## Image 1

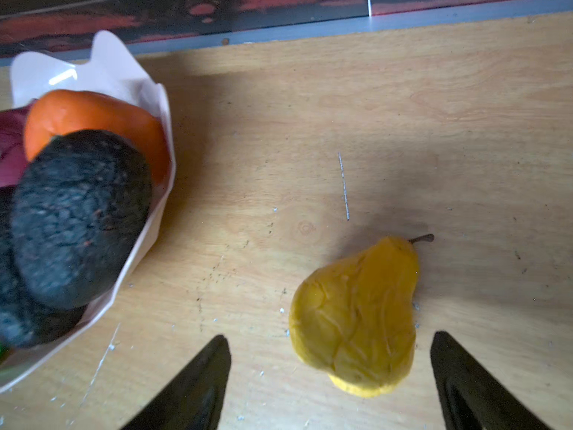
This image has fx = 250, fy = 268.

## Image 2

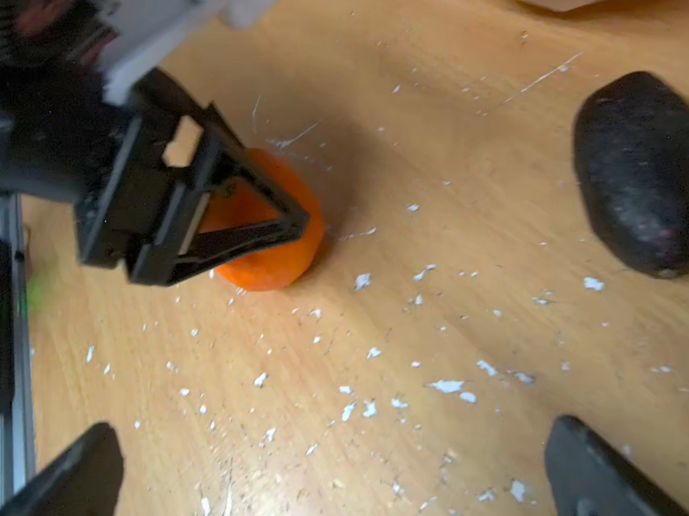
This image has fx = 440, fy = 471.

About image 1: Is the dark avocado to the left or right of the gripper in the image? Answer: Left.
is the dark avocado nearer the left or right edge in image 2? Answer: Right.
